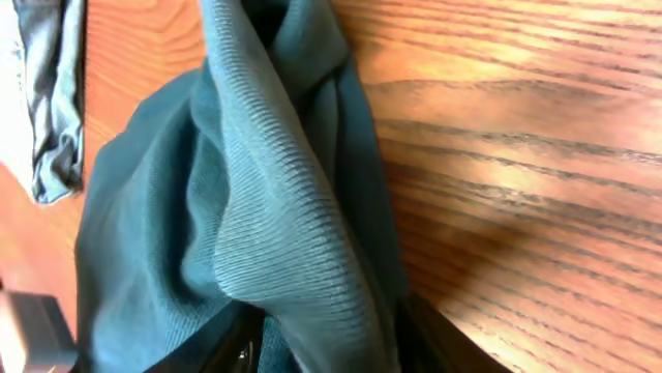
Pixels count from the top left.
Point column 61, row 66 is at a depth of 32.0 cm.
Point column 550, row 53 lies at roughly 11.6 cm from the camera.
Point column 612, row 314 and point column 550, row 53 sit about 9.2 cm from each other.
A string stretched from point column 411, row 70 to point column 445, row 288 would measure 9.5 cm.
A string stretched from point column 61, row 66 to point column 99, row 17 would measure 6.5 cm.
